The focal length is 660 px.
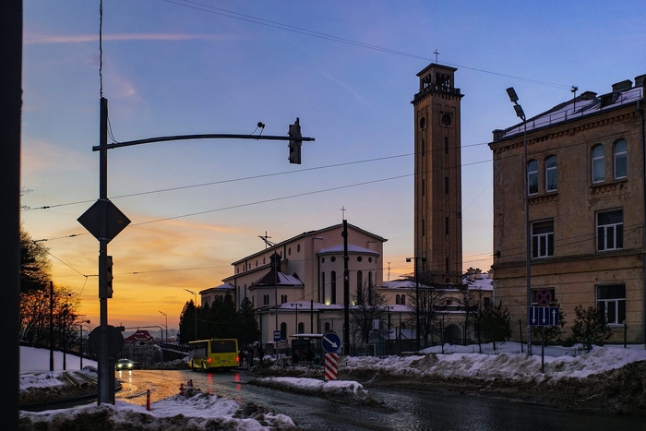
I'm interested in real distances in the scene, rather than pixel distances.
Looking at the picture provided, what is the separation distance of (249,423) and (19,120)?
1057 cm

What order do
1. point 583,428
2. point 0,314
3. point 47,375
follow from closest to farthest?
1. point 0,314
2. point 583,428
3. point 47,375

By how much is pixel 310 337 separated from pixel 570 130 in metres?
28.6

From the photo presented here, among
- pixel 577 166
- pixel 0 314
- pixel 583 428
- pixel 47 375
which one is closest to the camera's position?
pixel 0 314

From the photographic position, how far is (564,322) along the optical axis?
107 ft

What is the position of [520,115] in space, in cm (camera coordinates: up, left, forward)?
(436, -862, 2881)

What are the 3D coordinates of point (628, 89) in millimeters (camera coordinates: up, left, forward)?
(6818, -16569, 35781)

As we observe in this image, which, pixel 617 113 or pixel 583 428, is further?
pixel 617 113

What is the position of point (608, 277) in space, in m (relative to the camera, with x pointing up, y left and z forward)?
(-3.00, -13.86, 31.95)

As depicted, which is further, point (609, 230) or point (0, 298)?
point (609, 230)

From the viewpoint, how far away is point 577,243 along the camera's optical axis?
33.7m

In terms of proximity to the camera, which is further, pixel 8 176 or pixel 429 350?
pixel 429 350

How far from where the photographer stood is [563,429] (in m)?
14.0

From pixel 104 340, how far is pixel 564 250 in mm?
27137

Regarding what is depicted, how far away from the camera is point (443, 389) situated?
2572 cm

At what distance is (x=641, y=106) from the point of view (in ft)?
99.9

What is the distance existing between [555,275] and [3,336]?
34.9 metres

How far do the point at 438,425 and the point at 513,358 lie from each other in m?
12.1

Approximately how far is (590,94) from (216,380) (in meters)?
28.5

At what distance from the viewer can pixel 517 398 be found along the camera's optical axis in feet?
70.0

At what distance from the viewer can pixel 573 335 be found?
31.6 metres

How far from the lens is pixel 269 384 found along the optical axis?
30.6m

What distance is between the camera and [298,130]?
1656 centimetres
